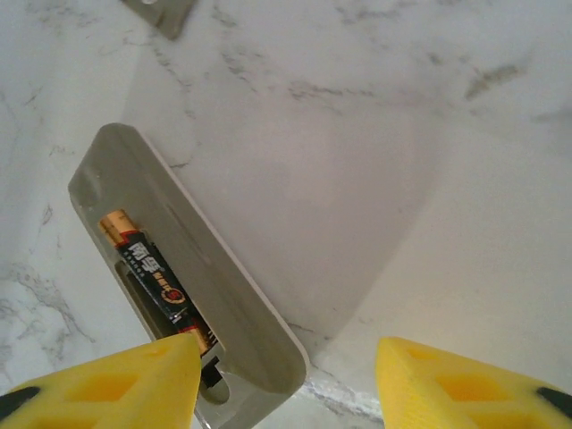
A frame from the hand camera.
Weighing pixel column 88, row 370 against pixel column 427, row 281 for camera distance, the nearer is pixel column 88, row 370.
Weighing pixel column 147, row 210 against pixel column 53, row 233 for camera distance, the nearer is pixel column 147, row 210.
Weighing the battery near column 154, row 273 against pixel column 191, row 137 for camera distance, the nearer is the battery near column 154, row 273.
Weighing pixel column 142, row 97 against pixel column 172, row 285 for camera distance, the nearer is pixel column 172, row 285.
